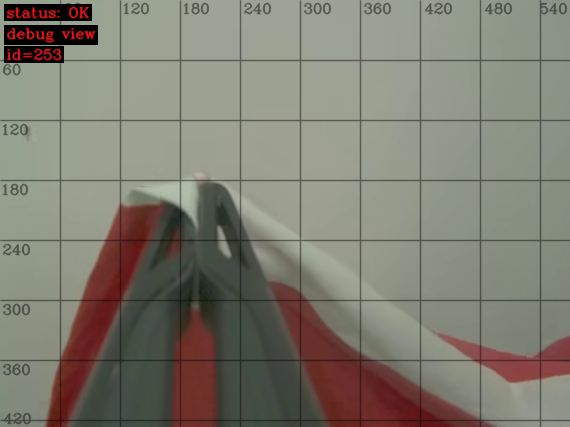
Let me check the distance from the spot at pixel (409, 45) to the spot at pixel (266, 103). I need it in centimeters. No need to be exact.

22

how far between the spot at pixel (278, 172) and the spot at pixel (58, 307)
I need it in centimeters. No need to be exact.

19

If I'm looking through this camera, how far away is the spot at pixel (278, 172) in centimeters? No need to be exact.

36

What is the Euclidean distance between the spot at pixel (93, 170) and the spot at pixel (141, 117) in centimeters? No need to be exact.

5

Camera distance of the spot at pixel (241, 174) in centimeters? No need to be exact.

34

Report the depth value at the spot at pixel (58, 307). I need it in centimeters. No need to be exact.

29

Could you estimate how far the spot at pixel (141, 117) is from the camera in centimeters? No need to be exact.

28

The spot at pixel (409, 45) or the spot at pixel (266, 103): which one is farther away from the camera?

spot at pixel (409, 45)

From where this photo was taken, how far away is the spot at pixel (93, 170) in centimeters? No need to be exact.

28

